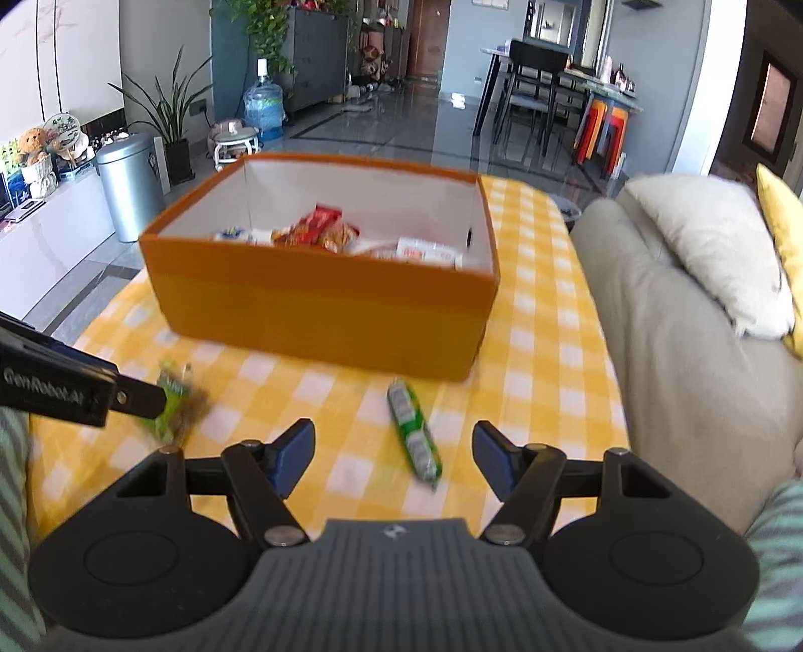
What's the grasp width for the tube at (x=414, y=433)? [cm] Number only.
2.2
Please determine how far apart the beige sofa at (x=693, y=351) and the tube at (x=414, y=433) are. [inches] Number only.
17.5
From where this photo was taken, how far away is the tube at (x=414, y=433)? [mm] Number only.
265
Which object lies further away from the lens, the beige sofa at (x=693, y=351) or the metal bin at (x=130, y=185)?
metal bin
